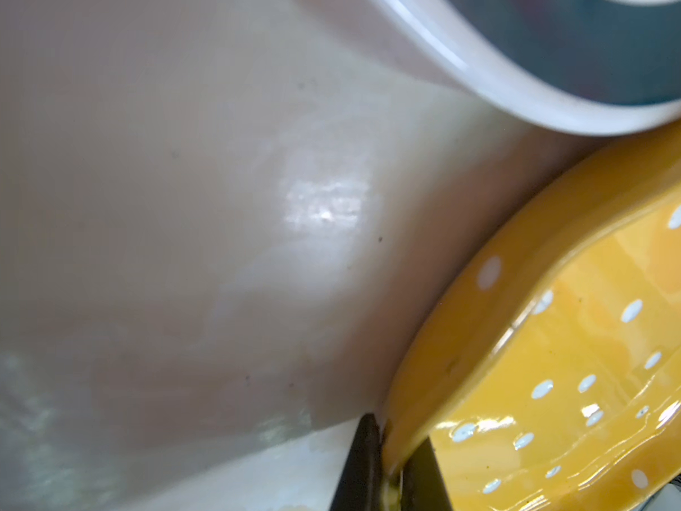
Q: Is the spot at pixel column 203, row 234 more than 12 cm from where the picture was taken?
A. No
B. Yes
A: A.
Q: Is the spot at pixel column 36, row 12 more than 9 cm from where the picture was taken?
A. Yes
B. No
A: B.
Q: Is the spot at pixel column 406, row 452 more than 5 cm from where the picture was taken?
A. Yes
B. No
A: A.
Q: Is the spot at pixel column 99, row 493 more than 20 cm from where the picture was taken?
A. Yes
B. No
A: B.
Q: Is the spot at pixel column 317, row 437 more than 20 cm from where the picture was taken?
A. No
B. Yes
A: A.
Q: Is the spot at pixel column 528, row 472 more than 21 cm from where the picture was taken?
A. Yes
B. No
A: B.
